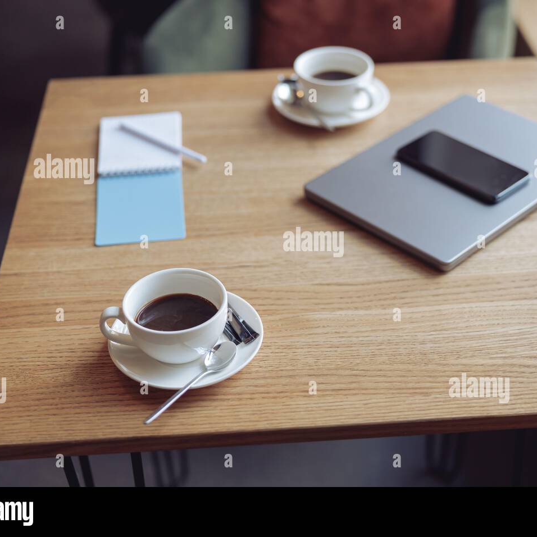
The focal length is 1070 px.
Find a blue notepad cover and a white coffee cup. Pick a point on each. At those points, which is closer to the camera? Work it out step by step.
Blue notepad cover: pixel (140, 208), depth ≈ 124.9 cm
White coffee cup: pixel (169, 340), depth ≈ 102.3 cm
Depths: 102.3 < 124.9
Closer: white coffee cup
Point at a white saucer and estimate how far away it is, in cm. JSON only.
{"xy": [184, 371], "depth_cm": 105.2}
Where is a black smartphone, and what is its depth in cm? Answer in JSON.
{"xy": [463, 167], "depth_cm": 125.0}
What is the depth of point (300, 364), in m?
1.071
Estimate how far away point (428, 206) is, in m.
1.213
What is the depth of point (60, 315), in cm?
112.1
